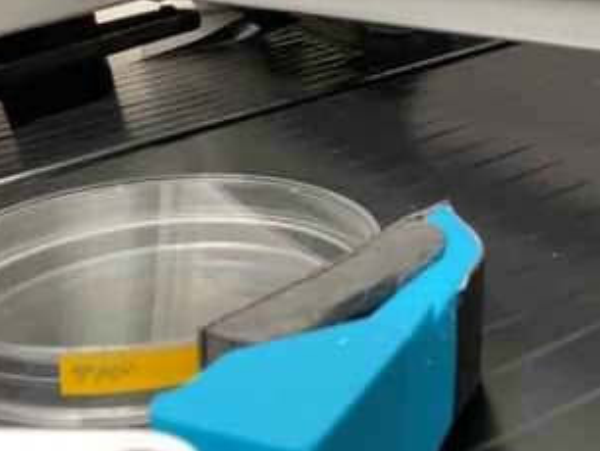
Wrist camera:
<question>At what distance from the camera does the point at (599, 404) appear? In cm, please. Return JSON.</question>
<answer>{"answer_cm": 15.8}</answer>
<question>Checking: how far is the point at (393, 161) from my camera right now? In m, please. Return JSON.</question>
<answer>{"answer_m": 0.291}</answer>
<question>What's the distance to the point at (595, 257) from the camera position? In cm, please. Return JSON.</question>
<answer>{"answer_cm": 20.6}</answer>
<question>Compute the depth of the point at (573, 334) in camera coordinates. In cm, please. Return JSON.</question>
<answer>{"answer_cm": 18.0}</answer>
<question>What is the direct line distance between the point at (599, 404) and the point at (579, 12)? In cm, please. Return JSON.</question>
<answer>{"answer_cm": 11.8}</answer>
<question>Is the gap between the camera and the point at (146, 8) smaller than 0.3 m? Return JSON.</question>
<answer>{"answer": false}</answer>
